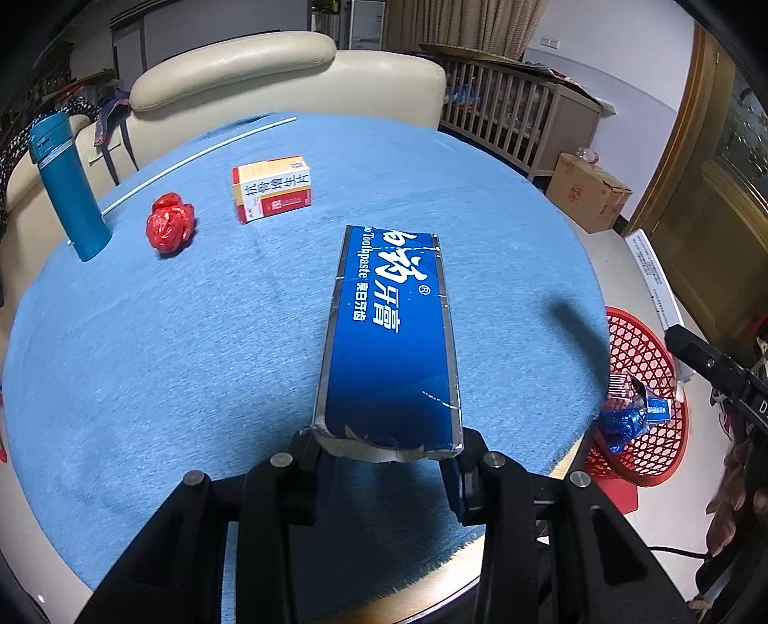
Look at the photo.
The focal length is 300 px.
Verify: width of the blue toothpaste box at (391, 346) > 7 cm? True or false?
False
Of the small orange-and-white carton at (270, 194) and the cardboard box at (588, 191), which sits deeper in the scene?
The cardboard box
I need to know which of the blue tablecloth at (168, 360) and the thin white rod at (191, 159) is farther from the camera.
The thin white rod
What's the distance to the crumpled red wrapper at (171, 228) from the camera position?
21.7 cm
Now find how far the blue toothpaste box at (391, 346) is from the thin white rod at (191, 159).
59.9 cm
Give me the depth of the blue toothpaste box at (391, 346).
8.5 cm
